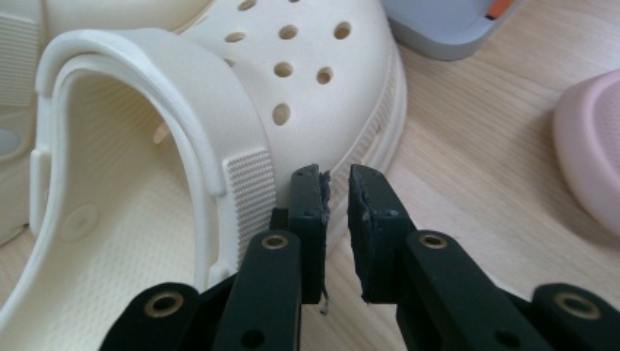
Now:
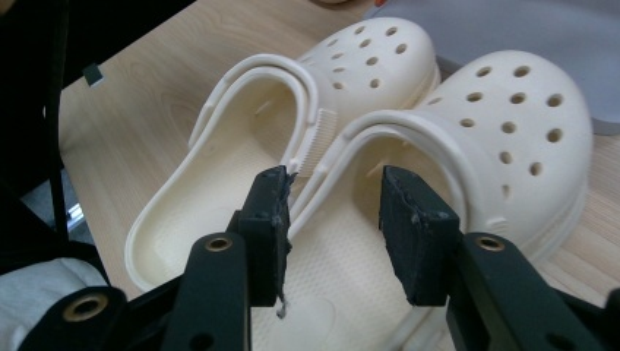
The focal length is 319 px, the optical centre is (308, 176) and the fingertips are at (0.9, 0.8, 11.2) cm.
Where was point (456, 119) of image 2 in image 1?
[223, 34]
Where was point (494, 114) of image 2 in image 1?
[270, 20]
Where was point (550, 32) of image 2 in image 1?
out of view
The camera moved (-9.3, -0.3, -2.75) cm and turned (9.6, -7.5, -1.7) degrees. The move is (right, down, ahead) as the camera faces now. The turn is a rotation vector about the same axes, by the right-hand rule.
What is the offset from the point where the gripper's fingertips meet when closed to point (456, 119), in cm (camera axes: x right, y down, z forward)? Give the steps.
Same point in image 1: (223, 34)
Lens distortion: small
Corrected for the turn = (223, 34) rotated by (-9.6, 7.5, 1.7) degrees = (273, 95)
Parallax in x = 273 - 456 = -183 px
Pixels from centre = 273 - 308 = -35 px
Depth = (focal length * move right - pixels from centre * move ahead) / parallax = (319 * (-9.3) - (-35) * (-2.75)) / (-183) = (-2966.7 - 96.25) / (-183) = -3062.95 / (-183) = 16.7 cm
Right of the camera = (x - centre x) * depth / focal length = (456 - 308) * 16.7 / 319 = 7.7 cm
Down from the camera = (y - centre y) * depth / focal length = (119 - 176) * 16.7 / 319 = -3.0 cm
From the fingertips = (right, down, depth) - fingertips = (7.7, -3.0, 16.7) - (0.9, 0.8, 11.2) = (6.8, -3.8, 5.5) cm
Between the fingers? no
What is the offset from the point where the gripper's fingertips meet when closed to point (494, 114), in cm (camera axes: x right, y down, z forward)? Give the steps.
Same point in image 1: (270, 20)
Lens distortion: small
Corrected for the turn = (270, 20) rotated by (-9.6, 7.5, 1.7) degrees = (317, 82)
Parallax in x = 317 - 494 = -177 px
Pixels from centre = 317 - 308 = 9 px
Depth = (focal length * move right - pixels from centre * move ahead) / parallax = (319 * (-9.3) - 9 * (-2.75)) / (-177) = (-2966.7 - (-24.75)) / (-177) = -2941.95 / (-177) = 16.6 cm
Right of the camera ~ 9.8 cm
Down from the camera ~ -3.3 cm
From the fingertips = (right, down, depth) - fingertips = (9.8, -3.3, 16.6) - (0.9, 0.8, 11.2) = (8.9, -4.1, 5.4) cm
Between the fingers? no
